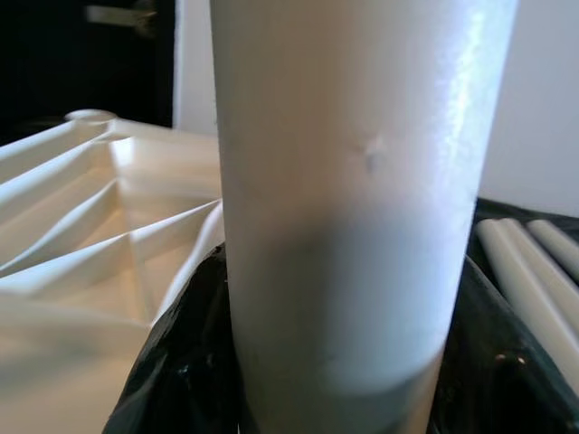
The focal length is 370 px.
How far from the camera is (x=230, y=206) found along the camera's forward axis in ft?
0.189

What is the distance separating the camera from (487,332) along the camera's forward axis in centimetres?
5.7

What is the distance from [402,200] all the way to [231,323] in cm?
3.5

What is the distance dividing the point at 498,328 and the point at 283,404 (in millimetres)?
36

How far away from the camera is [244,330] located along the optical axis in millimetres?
60

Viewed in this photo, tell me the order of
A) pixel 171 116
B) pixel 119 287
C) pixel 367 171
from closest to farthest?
pixel 367 171, pixel 119 287, pixel 171 116

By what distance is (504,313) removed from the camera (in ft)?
0.195

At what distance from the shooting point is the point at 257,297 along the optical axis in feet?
0.186

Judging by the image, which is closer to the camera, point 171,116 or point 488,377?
point 488,377

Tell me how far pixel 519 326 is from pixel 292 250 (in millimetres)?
39

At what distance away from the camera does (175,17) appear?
562 millimetres

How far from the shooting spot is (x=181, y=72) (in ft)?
1.948

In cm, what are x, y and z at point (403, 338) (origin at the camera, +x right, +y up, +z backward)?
(1.7, -1.9, -5.5)

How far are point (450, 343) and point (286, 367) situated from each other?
0.091 ft

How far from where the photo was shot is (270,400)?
6.1 cm

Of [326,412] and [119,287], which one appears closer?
[326,412]

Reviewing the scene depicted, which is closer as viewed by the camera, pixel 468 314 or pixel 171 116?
pixel 468 314

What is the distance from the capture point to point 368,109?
0.050m

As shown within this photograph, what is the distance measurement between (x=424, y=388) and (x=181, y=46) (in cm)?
62.7

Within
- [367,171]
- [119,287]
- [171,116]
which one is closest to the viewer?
[367,171]

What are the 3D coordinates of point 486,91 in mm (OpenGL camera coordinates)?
(28, 17, -52)

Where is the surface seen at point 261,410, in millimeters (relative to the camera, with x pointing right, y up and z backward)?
(-5, -34, -63)

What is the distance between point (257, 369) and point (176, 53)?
0.618 metres
